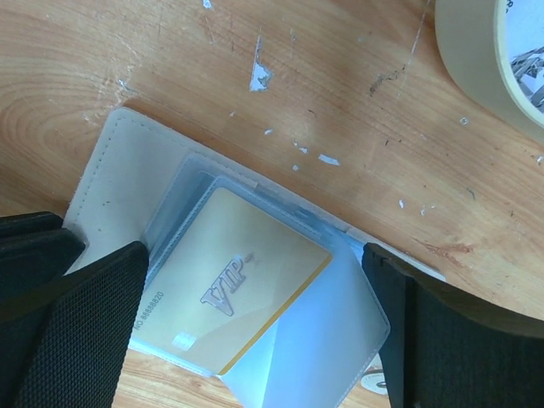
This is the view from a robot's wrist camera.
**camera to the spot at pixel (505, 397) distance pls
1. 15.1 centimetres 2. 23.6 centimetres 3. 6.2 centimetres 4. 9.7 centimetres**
3. 6.2 centimetres

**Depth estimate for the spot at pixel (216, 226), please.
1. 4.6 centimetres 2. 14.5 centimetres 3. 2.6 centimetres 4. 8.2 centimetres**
2. 14.5 centimetres

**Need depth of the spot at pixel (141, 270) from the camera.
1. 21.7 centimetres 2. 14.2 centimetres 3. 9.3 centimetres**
2. 14.2 centimetres

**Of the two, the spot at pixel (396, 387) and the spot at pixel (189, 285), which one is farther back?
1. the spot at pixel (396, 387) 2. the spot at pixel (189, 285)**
2. the spot at pixel (189, 285)

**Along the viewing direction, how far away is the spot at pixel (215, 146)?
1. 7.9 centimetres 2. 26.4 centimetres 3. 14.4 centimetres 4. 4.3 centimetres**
3. 14.4 centimetres

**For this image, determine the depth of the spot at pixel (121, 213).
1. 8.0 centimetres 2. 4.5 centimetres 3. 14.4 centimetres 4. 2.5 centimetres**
3. 14.4 centimetres

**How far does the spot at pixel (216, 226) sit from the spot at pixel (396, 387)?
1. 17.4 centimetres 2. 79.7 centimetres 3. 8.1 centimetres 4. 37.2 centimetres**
3. 8.1 centimetres

